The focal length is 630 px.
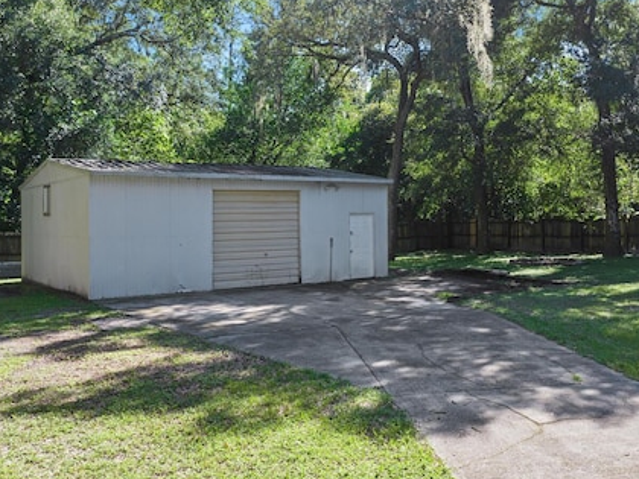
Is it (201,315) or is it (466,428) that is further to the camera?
(201,315)

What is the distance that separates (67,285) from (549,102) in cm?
1535

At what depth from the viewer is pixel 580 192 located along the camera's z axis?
22816mm

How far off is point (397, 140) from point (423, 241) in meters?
7.05

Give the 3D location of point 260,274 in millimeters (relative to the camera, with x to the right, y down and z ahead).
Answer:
(-1150, 699, 12704)

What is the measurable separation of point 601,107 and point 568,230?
5.76 meters

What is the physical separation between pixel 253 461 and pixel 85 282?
27.4ft

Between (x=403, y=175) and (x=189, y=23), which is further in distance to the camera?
(x=403, y=175)

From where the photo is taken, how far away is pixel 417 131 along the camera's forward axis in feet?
65.7

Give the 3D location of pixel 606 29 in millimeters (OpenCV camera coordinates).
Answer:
(8589, -6292, 18046)

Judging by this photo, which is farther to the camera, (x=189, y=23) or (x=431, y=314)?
(x=189, y=23)

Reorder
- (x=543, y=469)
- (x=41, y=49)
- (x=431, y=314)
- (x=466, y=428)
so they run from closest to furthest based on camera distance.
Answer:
1. (x=543, y=469)
2. (x=466, y=428)
3. (x=431, y=314)
4. (x=41, y=49)

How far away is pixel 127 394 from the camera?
505cm

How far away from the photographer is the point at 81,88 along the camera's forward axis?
1801 cm

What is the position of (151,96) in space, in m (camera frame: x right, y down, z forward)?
(-5.02, -4.31, 19.36)

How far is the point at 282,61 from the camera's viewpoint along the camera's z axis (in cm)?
1621

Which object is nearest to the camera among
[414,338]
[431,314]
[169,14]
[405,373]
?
[405,373]

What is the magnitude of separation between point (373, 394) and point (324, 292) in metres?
6.72

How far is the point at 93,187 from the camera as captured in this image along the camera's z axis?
10991 millimetres

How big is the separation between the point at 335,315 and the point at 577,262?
10755mm

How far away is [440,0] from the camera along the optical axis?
1397cm

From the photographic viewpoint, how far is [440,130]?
19.2 m

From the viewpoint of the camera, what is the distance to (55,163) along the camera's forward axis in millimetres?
12507
